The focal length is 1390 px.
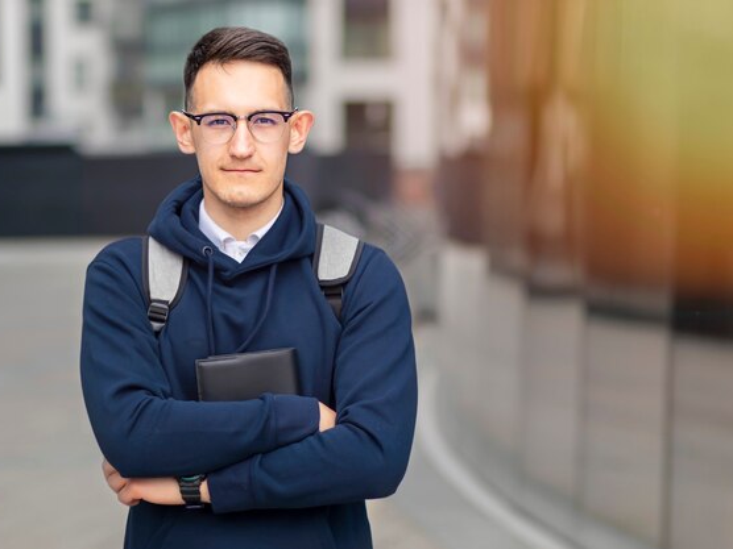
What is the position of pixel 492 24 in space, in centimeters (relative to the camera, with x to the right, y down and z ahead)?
(71, -141, 782)

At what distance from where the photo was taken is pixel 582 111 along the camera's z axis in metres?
6.15

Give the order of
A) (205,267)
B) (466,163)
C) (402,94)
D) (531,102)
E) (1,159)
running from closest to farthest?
(205,267) < (531,102) < (466,163) < (1,159) < (402,94)

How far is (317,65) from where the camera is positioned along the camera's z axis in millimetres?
61795

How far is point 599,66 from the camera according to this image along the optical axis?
234 inches

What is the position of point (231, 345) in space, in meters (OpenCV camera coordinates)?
(-0.25, 0.13, 2.57)

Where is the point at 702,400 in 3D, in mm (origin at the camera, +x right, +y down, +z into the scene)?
(1207, 455, 4989)

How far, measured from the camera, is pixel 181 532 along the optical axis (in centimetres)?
260

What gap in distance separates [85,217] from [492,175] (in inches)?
786

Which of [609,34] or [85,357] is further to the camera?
[609,34]

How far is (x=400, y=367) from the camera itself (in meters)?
2.67

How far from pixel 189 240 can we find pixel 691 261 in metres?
2.94

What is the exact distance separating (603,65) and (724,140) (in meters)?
1.14

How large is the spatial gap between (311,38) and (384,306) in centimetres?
6227

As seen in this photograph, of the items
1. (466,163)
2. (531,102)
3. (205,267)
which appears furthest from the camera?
(466,163)

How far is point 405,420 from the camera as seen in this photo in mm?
2664

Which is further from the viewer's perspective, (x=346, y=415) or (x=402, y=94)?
(x=402, y=94)

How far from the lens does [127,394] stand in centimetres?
257

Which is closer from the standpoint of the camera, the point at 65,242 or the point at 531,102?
the point at 531,102

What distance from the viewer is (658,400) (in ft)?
17.6

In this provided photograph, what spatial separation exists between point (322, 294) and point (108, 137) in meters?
79.2

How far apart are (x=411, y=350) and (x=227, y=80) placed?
0.63 m

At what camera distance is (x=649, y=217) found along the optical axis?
17.8ft
